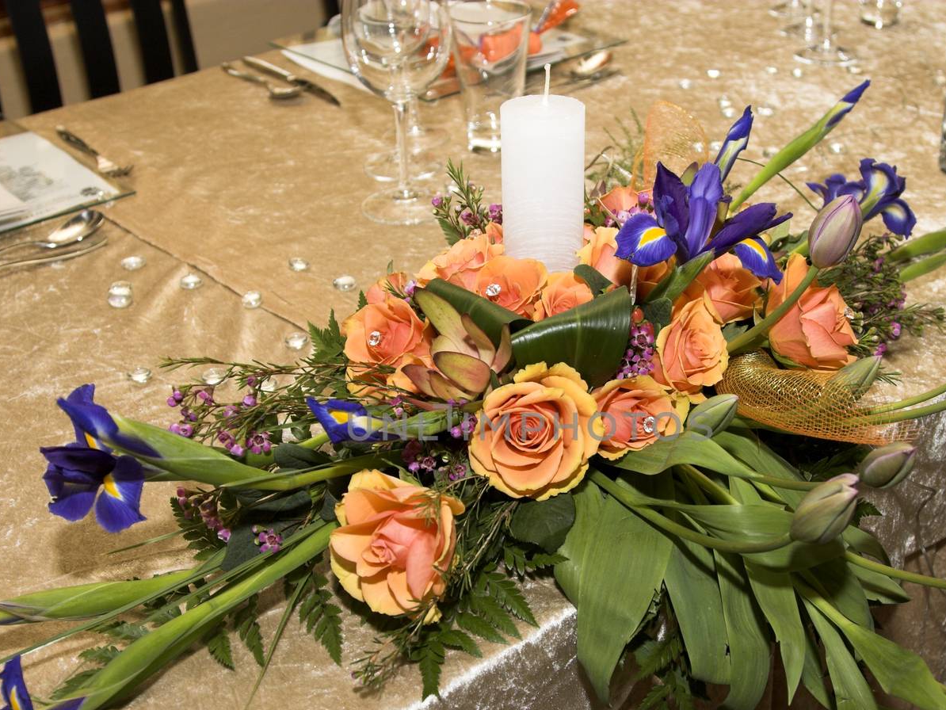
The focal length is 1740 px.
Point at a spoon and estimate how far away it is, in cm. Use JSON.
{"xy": [51, 242], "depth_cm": 173.5}
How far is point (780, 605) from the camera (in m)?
1.275
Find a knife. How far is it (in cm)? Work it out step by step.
Position in the image: (291, 79)
Opposite edges: (242, 57), (341, 103)
Apparent size = √((341 - 242)² + (103 - 57)²) = 109 px
Actual size ≈ 13.1 cm
Depth = focal length × actual size / apparent size = 1740 × 13.1 / 109 = 209.1 cm
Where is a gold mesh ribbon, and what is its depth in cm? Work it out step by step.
Position in the image: (805, 402)
Opposite edges: (726, 374), (911, 440)
Apparent size = √((911 - 726)² + (440 - 374)²) = 196 px
Actual size ≈ 14.9 cm
Depth = focal length × actual size / apparent size = 1740 × 14.9 / 196 = 132.3 cm
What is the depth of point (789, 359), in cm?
137.7
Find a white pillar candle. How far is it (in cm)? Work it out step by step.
Position in the image: (543, 177)
Opposite edges: (539, 95), (551, 272)
Apparent size = √((551 - 539)² + (272 - 95)²) = 177 px
Actual size ≈ 13.8 cm
Depth = focal length × actual size / apparent size = 1740 × 13.8 / 177 = 135.7 cm
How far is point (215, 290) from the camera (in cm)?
167.6
